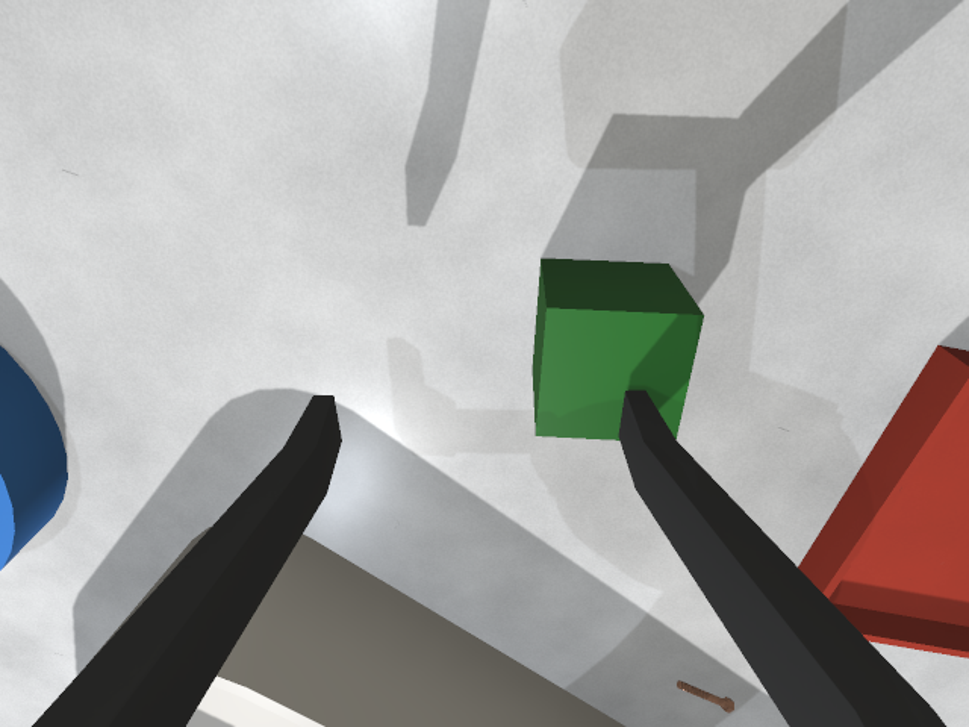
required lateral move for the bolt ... Right.
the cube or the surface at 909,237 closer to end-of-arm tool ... The cube.
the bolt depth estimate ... 23.3 centimetres.
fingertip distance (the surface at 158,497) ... 13.4 centimetres.
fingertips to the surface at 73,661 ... 23.5 centimetres.
